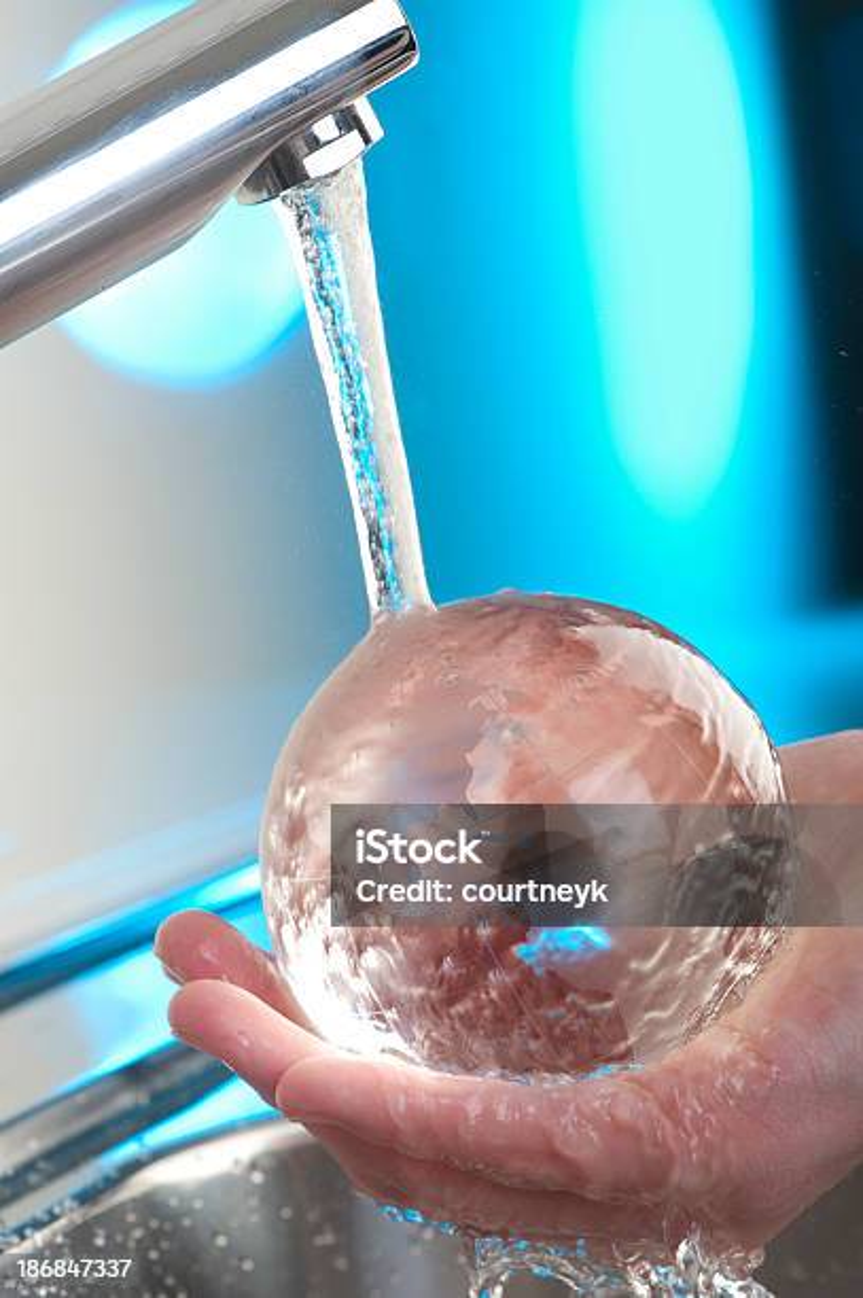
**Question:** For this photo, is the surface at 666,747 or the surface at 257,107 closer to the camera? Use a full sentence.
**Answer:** In the comparison between the surface at 666,747 and the surface at 257,107, the closer to the camera is the surface at 257,107.

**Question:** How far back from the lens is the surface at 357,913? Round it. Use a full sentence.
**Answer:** From the viewpoint of this photo, the surface at 357,913 is 0.46 metres away.

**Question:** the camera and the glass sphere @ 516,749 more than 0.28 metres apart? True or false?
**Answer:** true

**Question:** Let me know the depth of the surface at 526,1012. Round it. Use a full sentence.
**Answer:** Along the camera's viewing axis, the surface at 526,1012 is 0.46 metres out.

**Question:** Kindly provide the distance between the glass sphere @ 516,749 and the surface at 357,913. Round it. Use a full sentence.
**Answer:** distance from the glass sphere @ 516,749 to the surface at 357,913 is roughly 0.04 metres

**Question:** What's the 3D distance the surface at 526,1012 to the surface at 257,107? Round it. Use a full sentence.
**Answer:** The direct distance between the surface at 526,1012 and the surface at 257,107 works out to 0.18 metres.

